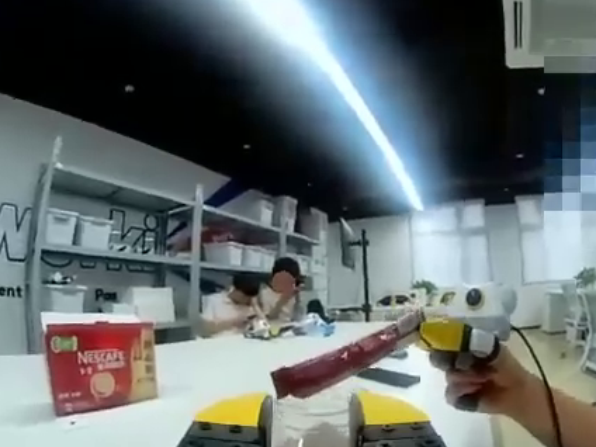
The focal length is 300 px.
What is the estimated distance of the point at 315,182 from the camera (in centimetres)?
437.2

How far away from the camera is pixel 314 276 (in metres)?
4.881

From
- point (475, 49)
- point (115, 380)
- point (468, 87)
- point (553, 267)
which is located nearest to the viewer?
point (115, 380)

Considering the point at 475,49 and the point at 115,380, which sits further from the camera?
the point at 475,49

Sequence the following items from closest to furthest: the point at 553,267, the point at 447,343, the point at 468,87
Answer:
the point at 447,343 < the point at 468,87 < the point at 553,267

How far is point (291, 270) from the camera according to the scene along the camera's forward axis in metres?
2.587

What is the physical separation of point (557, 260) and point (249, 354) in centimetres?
509.6

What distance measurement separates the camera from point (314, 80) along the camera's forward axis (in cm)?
226.1

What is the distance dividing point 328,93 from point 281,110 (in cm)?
47.4

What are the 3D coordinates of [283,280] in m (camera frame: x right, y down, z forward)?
(-0.133, 0.498, 2.583)

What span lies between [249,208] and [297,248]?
49.69 inches

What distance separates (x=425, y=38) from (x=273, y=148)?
210.6cm

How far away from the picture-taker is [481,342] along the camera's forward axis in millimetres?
220

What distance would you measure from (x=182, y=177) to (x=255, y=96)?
4.909ft

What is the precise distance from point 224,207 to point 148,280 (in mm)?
1567

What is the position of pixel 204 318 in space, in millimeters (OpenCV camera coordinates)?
(-788, 765, 2292)

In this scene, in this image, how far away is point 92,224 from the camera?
1850 millimetres

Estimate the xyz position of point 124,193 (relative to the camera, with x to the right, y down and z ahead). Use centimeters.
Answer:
(-152.0, -30.3, 228.1)

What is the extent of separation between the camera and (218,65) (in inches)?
78.63

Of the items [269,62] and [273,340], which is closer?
[273,340]

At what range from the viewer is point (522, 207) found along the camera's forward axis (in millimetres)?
4087

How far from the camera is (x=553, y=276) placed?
3472mm

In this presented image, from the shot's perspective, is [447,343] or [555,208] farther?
[555,208]
